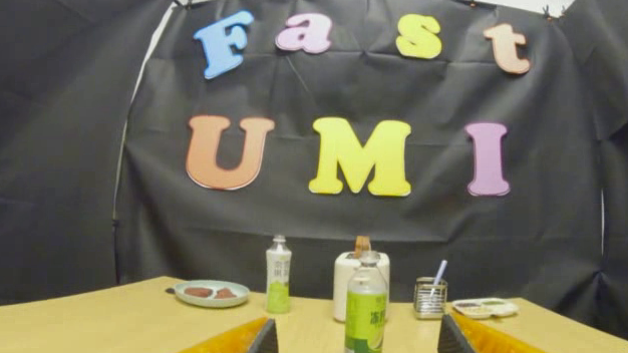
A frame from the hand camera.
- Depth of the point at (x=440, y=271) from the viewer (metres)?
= 0.747
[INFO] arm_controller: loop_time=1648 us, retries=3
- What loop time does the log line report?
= The log line reports a loop time of 1648 us.
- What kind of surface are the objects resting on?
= A light wooden-looking table.
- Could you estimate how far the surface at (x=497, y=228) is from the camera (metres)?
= 0.919
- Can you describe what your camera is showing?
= My camera shows a table with bottles, dishes and containers in front of a black sheet decorated with colourful letters reading "Fast UMI", with orange gripper fingers at the bottom edge.
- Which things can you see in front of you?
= I can see two bottles with green labels, a plate with brown items on it, a white container, a metal holder with a pen-like object in it, a white dish, and colourful letters on a black backdrop.
